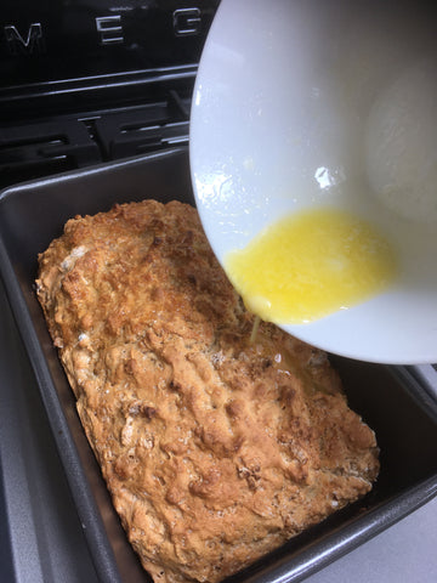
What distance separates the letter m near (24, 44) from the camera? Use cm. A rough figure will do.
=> about 60 centimeters
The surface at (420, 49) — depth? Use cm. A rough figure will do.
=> about 46 centimeters
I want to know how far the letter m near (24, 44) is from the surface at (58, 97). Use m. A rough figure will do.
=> about 0.05 meters
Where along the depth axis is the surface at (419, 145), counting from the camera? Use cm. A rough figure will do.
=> about 47 centimeters
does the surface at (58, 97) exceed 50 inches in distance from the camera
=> no
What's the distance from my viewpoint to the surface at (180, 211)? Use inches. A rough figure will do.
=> about 23 inches
